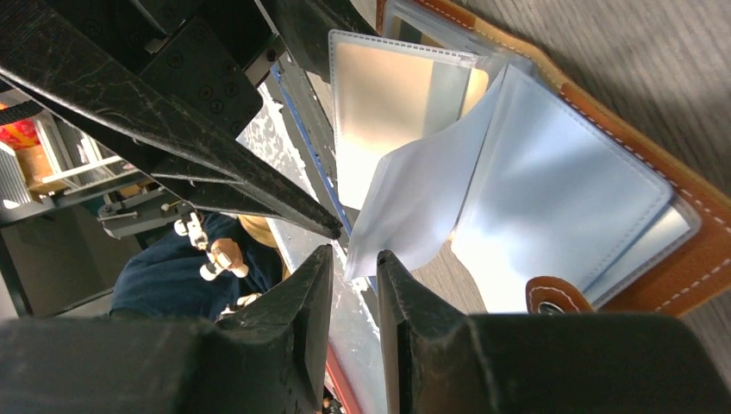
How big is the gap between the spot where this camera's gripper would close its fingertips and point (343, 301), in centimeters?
32.8

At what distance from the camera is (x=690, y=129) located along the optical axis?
0.286ft

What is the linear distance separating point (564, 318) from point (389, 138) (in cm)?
11.5

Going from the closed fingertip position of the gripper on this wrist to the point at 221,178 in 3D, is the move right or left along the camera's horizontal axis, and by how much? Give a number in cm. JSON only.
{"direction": "left", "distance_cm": 4.7}

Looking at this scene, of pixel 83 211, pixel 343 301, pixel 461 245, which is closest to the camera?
pixel 461 245

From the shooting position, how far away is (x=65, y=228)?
3656 mm

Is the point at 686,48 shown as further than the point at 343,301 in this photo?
No

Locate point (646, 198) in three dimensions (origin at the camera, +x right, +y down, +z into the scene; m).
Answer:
(0.065, -0.003, 0.084)

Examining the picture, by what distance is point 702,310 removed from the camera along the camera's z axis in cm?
10.0

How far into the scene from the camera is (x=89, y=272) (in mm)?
3659

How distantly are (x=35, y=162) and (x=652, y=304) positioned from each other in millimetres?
4247

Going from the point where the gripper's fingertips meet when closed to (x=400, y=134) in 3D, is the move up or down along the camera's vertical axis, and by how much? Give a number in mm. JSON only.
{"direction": "up", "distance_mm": 47}

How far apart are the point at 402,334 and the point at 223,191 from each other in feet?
0.378

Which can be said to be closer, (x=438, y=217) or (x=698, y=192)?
(x=698, y=192)

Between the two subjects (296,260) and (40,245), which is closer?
(296,260)

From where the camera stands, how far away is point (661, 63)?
3.42 inches

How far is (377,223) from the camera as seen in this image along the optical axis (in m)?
0.131

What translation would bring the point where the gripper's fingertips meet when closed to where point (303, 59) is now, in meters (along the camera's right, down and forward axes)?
(-0.023, -0.086, 0.016)

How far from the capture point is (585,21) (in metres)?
0.098

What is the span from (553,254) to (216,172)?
4.62 inches

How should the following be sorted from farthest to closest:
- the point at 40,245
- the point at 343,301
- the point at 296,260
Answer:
1. the point at 40,245
2. the point at 296,260
3. the point at 343,301

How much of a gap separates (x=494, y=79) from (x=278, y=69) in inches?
10.42

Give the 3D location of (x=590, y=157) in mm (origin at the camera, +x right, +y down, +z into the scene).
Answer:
(60, -14, 97)

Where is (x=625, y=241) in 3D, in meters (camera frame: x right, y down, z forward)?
(0.065, 0.007, 0.090)

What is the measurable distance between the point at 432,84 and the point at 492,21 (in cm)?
2.8

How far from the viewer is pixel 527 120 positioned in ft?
0.371

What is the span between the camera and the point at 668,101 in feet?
0.291
